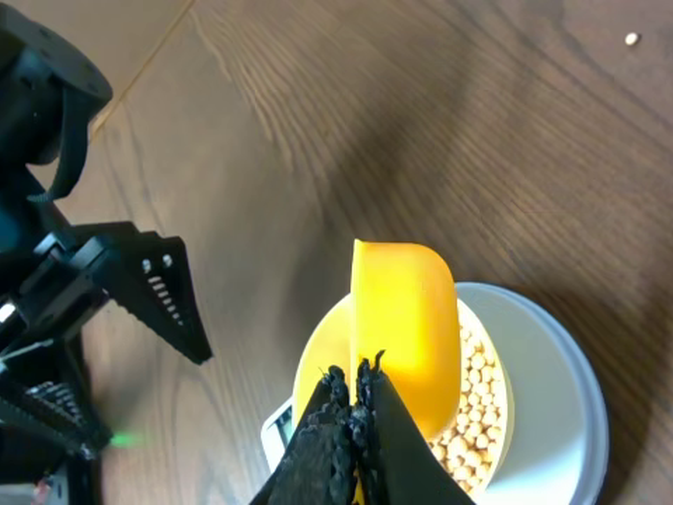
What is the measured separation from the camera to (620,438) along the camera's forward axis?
226 millimetres

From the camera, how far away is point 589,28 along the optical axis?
309 mm

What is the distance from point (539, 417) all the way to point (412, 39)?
338 millimetres

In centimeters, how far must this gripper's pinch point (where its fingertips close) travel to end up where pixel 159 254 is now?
20.0

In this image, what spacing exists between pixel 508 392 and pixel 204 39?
685mm

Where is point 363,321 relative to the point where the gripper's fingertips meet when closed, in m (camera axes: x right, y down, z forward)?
(0.007, -0.016, 0.028)

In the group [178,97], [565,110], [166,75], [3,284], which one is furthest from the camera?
[166,75]

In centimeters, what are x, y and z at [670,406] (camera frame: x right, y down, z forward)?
(16.3, 7.5, 21.8)

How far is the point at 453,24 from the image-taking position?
1.277 feet

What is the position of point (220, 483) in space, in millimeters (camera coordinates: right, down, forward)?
(-97, 194, 382)

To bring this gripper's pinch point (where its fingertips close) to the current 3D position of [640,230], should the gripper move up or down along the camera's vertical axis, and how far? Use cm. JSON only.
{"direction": "up", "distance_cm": 4.6}

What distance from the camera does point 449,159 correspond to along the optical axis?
13.62 inches

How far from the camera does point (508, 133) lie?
0.322 m

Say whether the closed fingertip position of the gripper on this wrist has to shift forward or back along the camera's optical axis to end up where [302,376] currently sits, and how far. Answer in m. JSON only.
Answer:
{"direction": "forward", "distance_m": 0.166}

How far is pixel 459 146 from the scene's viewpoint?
344mm

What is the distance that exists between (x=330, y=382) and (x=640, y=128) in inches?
10.77

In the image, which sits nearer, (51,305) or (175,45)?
(51,305)

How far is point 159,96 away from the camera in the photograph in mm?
728

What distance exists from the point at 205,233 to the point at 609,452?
0.426m

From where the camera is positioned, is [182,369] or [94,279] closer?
[94,279]

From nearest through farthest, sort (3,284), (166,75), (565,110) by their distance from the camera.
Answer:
(3,284)
(565,110)
(166,75)

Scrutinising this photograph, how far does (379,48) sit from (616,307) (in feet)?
1.047

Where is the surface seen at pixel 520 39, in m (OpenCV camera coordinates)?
(0.140, -0.161, 0.341)

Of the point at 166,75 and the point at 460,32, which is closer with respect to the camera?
the point at 460,32

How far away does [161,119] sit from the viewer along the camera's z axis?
27.16 inches

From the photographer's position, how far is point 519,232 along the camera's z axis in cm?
29.4

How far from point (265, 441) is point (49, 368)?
0.158m
